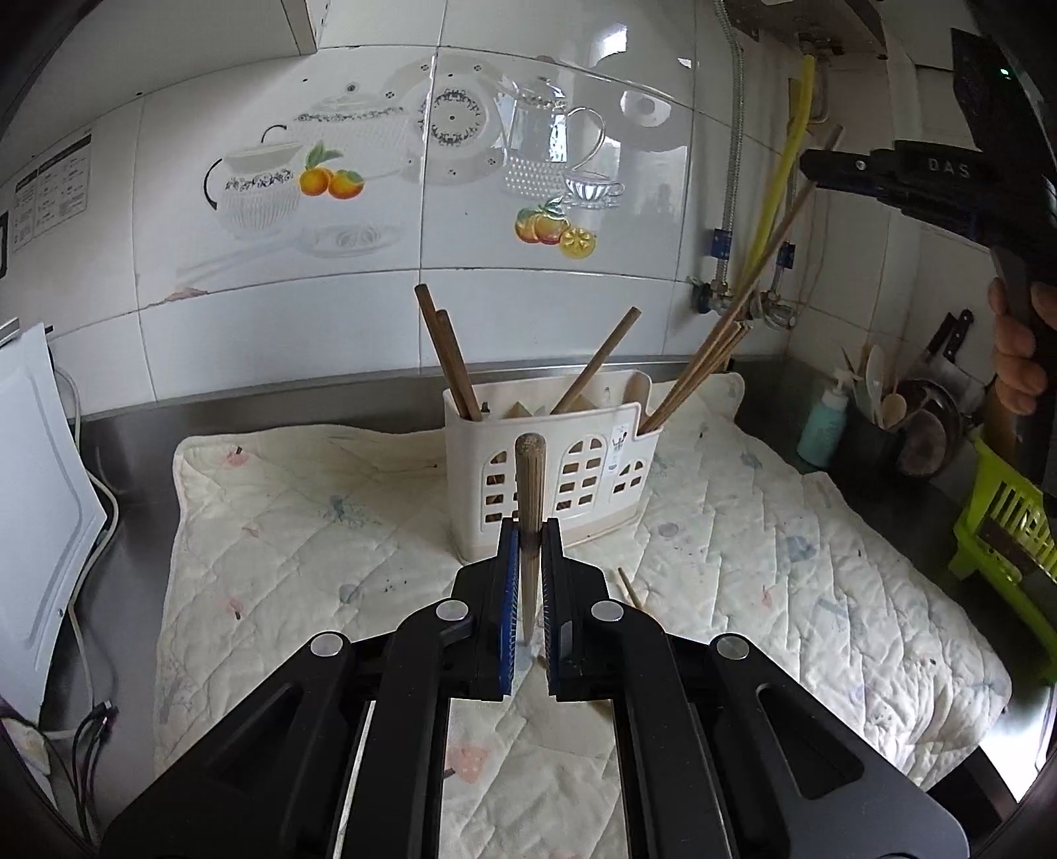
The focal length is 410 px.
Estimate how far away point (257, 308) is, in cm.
33.0
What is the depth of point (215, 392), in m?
0.34
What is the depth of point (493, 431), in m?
0.28
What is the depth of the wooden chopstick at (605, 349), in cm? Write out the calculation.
Physical size: about 9.4 cm
Opposite edges: (556, 414), (637, 308)
Size in the image = sqrt((637 - 556)^2 + (414 - 308)^2) = 133 px
Distance from the camera = focal length * physical size / size in the image = 410 * 9.4 / 133 = 29.0 cm
